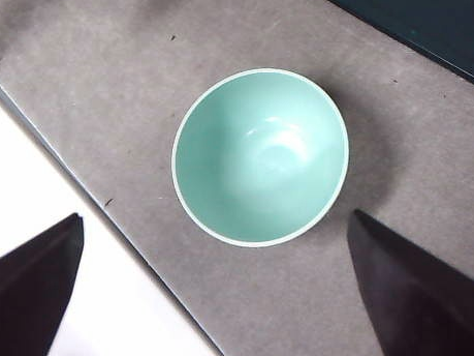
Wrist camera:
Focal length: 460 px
Q1. How wide must the gripper open to fit around the bowl? Tell me briefly.
A1. Close to 11.7 cm.

Q2. How far back from the lens is the bowl? Answer in a sentence.
A2. I'd estimate 35.7 cm.

